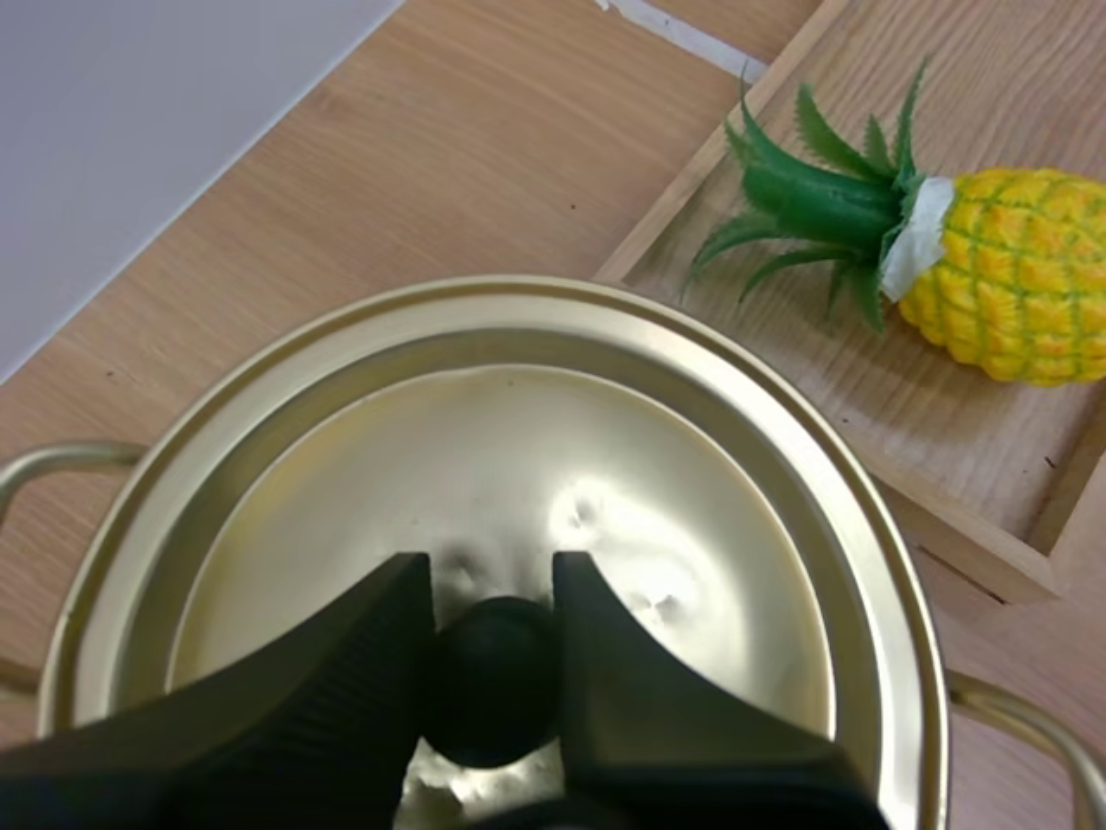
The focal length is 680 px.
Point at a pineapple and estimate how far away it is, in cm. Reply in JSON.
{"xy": [989, 258], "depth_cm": 17.6}
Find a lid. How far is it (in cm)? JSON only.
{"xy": [493, 424], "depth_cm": 14.8}
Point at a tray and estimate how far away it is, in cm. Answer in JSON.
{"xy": [989, 467], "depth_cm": 20.9}
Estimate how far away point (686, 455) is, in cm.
14.5
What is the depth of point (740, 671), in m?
0.136
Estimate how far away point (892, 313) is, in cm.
22.6
